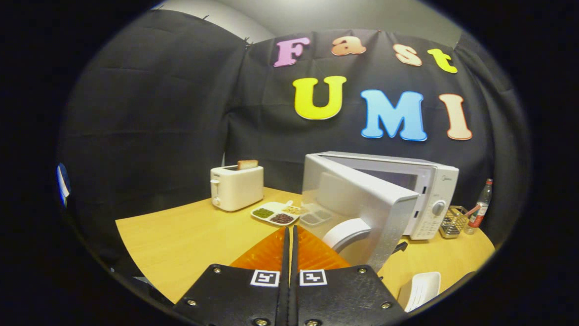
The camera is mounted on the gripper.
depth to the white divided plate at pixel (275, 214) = 513 millimeters
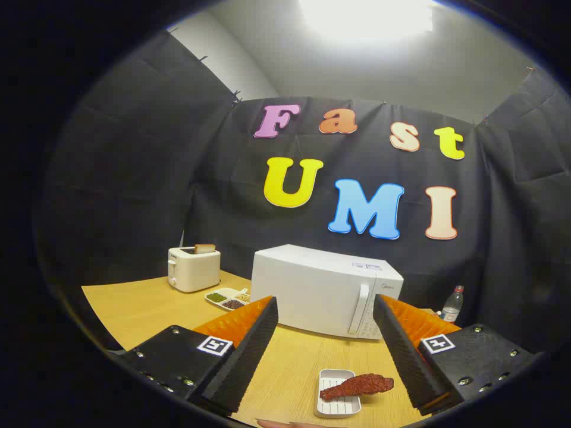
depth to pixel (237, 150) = 1123 millimeters
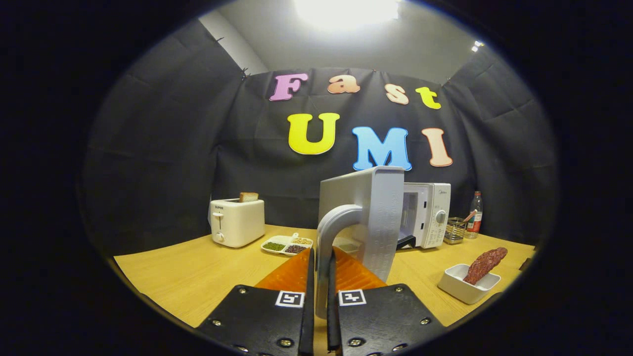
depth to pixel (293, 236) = 572 millimeters
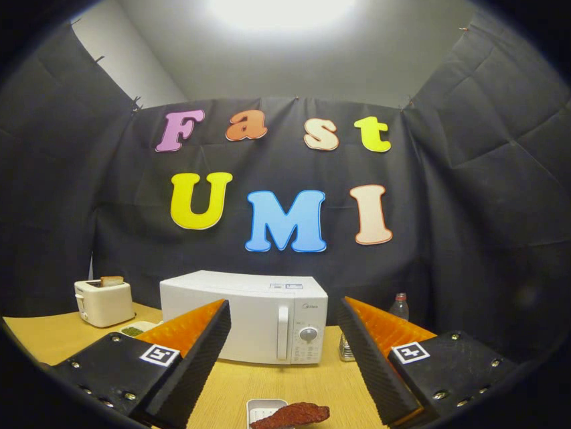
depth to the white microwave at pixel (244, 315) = 416 millimeters
